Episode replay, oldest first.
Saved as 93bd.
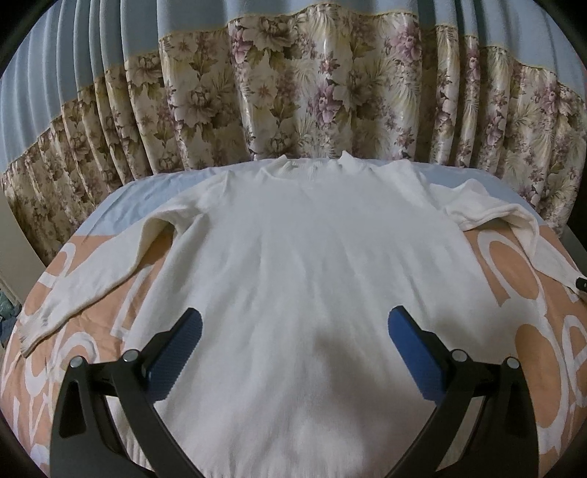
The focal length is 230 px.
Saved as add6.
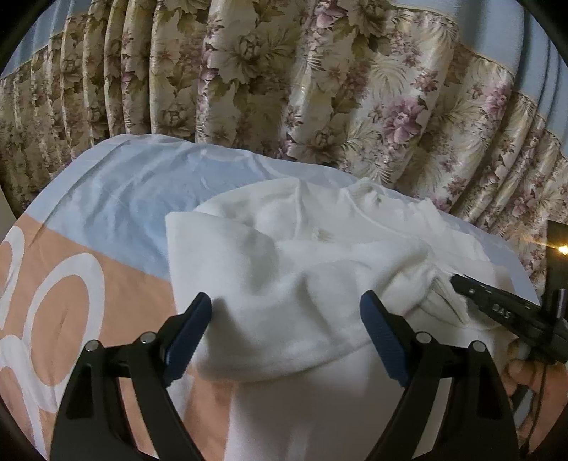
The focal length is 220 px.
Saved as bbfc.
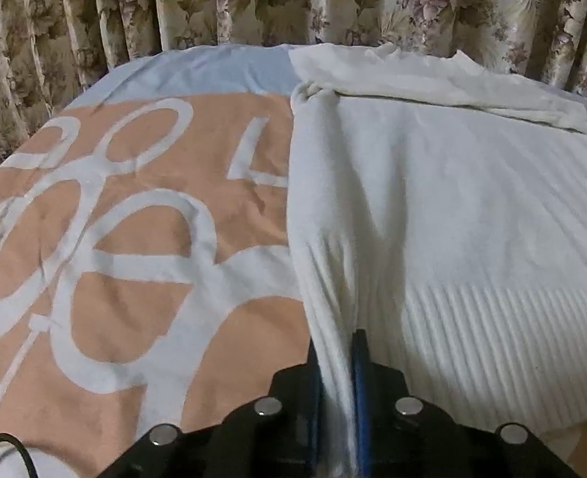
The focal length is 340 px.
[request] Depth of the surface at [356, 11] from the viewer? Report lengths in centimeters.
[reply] 64.4 cm.
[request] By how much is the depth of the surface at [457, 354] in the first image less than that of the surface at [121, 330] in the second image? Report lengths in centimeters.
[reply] 5.1 cm.
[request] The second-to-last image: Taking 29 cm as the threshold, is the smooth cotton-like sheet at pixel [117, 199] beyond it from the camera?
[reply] No.
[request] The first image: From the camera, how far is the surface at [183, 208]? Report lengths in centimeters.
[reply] 30.9 cm.
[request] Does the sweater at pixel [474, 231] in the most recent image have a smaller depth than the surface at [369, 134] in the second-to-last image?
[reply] Yes.
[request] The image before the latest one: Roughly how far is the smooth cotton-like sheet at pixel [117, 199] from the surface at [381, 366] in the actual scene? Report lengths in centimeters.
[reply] 30.4 cm.
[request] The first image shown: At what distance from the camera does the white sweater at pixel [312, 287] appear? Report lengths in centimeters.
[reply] 20.2 cm.
